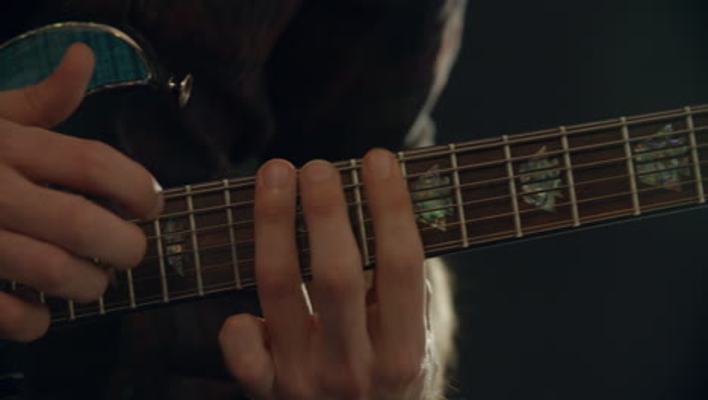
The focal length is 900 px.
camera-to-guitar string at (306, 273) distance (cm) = 40.7
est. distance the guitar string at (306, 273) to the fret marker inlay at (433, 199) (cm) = 6.7
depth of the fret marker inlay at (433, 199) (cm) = 41.2
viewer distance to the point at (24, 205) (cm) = 35.2
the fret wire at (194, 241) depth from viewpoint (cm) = 40.7
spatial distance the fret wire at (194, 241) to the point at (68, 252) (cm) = 6.3
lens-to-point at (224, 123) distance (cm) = 51.4
